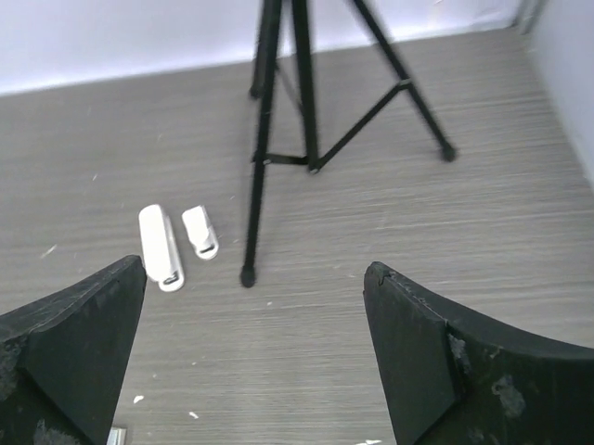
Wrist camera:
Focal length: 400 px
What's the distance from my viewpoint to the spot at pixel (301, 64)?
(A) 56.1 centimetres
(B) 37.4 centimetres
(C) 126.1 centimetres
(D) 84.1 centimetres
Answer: B
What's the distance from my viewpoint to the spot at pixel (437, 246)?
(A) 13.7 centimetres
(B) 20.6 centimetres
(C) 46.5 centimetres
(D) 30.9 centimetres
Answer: C
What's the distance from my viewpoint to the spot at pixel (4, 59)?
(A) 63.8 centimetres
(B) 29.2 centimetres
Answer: A
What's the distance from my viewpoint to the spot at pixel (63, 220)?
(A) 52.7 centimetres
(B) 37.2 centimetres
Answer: A
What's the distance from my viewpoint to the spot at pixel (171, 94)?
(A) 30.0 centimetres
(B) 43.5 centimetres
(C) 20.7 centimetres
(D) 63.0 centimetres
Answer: D
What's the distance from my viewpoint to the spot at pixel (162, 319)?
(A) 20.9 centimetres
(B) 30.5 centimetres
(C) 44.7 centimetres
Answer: C
